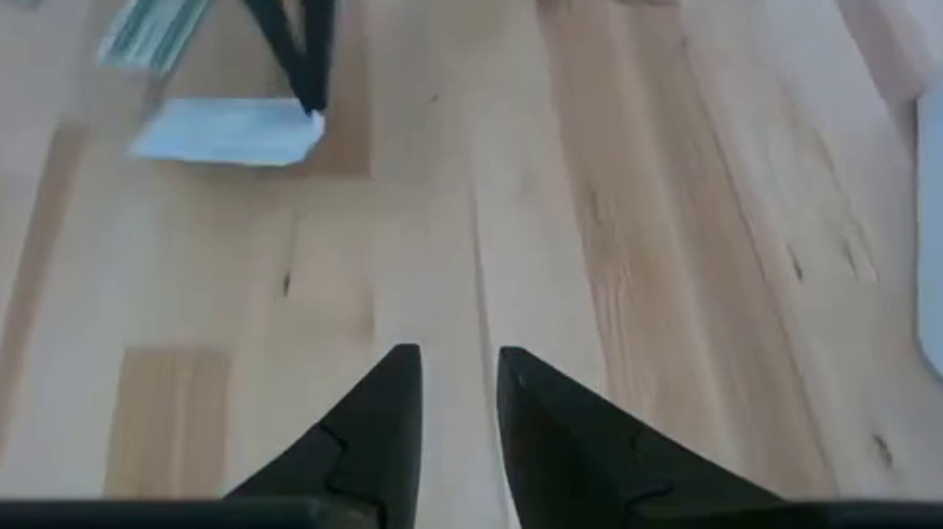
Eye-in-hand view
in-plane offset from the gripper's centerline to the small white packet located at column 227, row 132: Left: 86 mm and up: 14 mm
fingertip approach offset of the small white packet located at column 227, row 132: 168 mm
